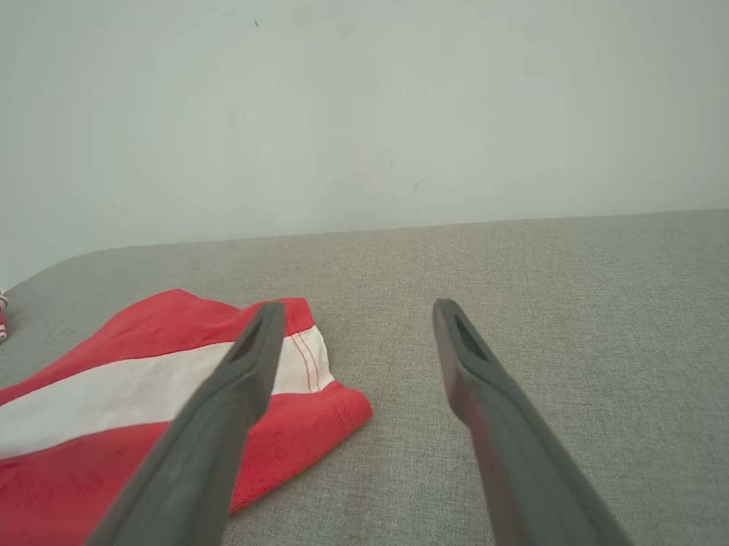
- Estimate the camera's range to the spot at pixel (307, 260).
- The spot at pixel (307, 260) is at a depth of 39.4 cm.
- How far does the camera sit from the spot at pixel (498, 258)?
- The distance between the lens and the spot at pixel (498, 258) is 32.6 cm.
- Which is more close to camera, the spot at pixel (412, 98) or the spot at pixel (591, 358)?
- Between the spot at pixel (412, 98) and the spot at pixel (591, 358), the one closer to the camera is the spot at pixel (591, 358).
